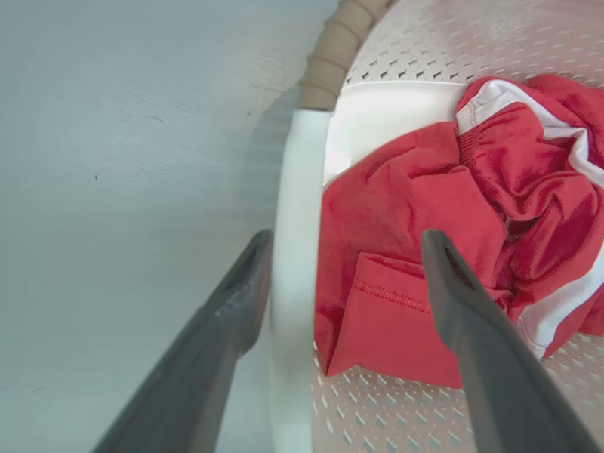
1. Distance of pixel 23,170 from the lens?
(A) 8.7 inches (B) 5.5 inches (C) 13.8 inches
A
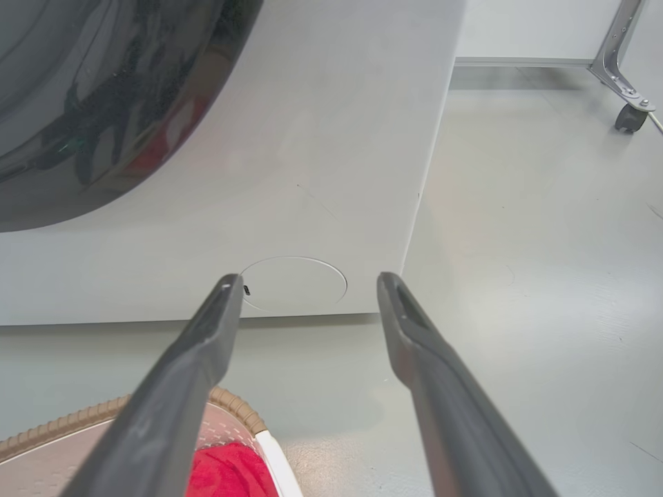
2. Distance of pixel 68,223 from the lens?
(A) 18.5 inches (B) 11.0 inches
B
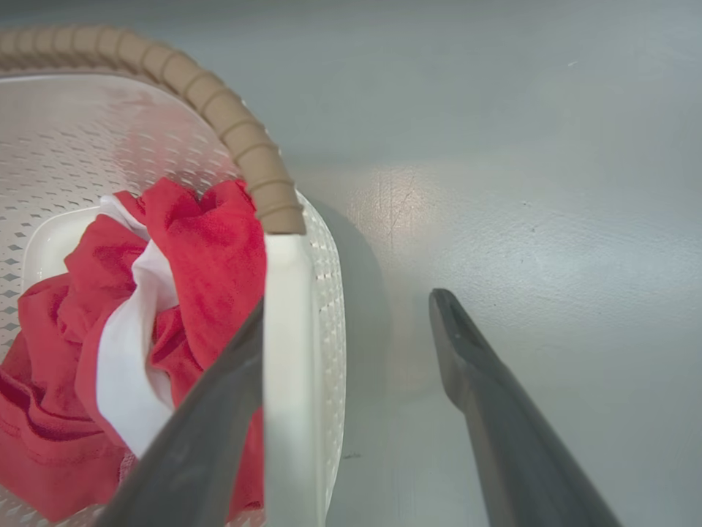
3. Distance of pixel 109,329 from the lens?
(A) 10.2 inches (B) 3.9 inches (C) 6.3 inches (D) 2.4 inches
C
